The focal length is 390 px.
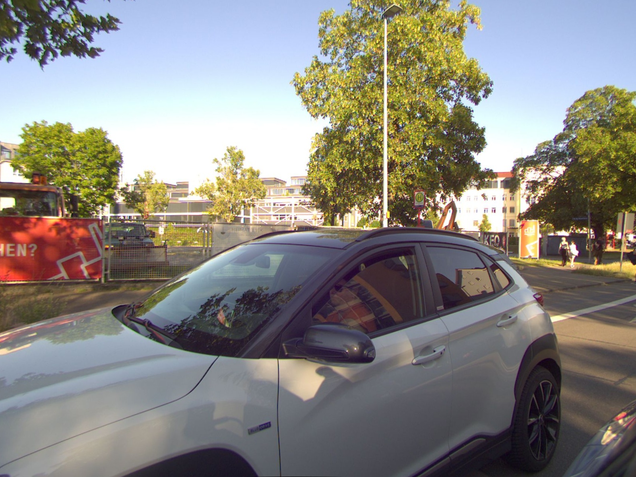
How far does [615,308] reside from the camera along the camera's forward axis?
9.44 metres

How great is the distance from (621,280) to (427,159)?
926 cm

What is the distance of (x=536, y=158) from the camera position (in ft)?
131

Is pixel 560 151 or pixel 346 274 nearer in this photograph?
pixel 346 274

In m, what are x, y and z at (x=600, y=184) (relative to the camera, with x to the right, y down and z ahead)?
(17.27, -3.22, 25.26)

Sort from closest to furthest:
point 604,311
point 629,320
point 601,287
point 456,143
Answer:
point 629,320, point 604,311, point 601,287, point 456,143

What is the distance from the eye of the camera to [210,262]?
2564 millimetres

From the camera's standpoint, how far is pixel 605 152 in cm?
2204

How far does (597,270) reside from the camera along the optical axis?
19.4 meters

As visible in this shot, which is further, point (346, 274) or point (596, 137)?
point (596, 137)

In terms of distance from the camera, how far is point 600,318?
820 centimetres

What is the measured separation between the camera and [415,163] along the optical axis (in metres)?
15.1

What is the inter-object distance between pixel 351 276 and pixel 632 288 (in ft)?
47.5

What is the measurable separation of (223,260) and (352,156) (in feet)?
47.5

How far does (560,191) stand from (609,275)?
23.5m

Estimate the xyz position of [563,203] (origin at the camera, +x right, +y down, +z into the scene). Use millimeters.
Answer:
(24758, -3420, 41580)

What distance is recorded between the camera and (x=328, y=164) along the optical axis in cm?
1702

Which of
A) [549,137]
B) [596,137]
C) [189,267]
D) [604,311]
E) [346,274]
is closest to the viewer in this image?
[189,267]

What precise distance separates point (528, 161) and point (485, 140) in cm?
3064

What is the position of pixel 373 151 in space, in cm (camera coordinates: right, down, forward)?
(236, -356, 1700)

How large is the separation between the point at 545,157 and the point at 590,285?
29665mm

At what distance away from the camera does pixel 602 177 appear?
914 inches

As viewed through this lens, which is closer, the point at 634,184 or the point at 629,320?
the point at 629,320
